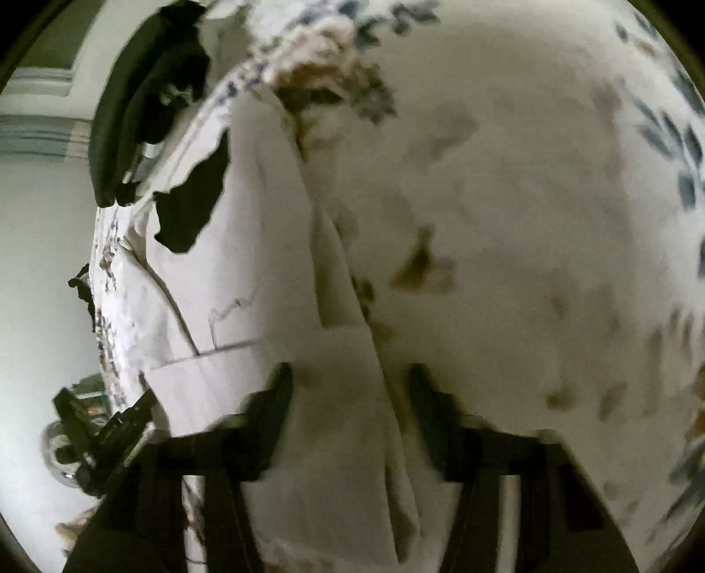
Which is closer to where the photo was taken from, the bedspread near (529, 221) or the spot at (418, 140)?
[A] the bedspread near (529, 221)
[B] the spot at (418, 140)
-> [A] the bedspread near (529, 221)
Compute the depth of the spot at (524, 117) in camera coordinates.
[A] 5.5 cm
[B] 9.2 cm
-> [B] 9.2 cm
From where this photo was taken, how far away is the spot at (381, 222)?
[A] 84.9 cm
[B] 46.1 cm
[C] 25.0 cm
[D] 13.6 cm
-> [D] 13.6 cm
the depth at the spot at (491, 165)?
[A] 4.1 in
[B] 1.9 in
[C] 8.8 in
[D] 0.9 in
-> [A] 4.1 in
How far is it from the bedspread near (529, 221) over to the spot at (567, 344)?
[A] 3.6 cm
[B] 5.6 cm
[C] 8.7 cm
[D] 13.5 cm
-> [B] 5.6 cm
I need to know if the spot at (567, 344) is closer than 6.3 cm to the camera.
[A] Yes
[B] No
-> [B] No
